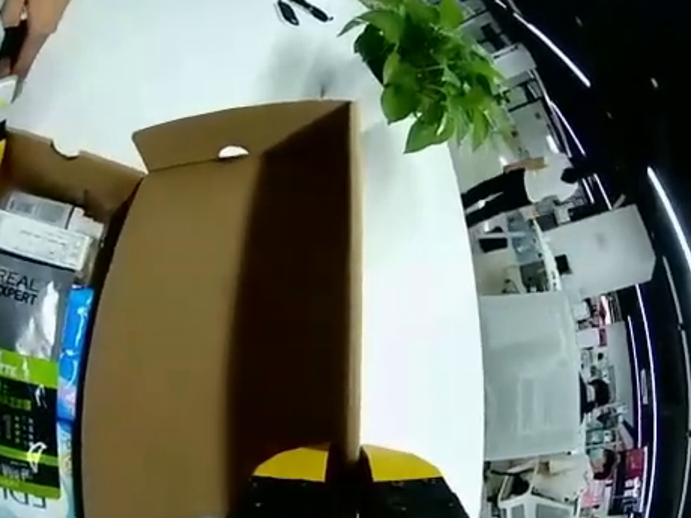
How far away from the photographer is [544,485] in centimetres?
134.3

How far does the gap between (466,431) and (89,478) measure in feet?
2.25

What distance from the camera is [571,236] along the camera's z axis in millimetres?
4225

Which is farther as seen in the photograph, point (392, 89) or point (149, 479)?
point (392, 89)

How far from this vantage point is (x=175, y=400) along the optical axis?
0.12 metres

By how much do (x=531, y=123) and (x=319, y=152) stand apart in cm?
684.7

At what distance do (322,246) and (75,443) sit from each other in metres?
0.21

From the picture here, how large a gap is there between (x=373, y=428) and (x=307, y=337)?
1.100 ft

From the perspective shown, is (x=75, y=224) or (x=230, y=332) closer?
(x=230, y=332)

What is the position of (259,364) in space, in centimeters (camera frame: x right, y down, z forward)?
(-3.9, 4.7, 13.4)

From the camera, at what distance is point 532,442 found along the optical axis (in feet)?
2.08

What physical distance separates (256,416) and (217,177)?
0.475 ft

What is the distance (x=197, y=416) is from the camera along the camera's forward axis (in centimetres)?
12.1

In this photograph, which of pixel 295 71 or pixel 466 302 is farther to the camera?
pixel 466 302

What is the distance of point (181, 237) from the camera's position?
0.548 ft

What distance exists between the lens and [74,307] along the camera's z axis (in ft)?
0.52

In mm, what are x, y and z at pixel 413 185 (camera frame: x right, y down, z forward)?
(163, -178, 732)

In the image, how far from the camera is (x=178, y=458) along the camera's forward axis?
11.1cm

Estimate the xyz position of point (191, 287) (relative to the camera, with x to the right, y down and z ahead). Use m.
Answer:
(-0.080, 0.013, 0.151)

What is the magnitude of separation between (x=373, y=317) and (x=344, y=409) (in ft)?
1.23

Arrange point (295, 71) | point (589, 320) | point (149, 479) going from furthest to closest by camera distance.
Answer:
1. point (589, 320)
2. point (295, 71)
3. point (149, 479)

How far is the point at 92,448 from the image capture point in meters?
0.11

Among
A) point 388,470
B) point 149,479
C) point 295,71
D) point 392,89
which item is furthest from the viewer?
point 295,71
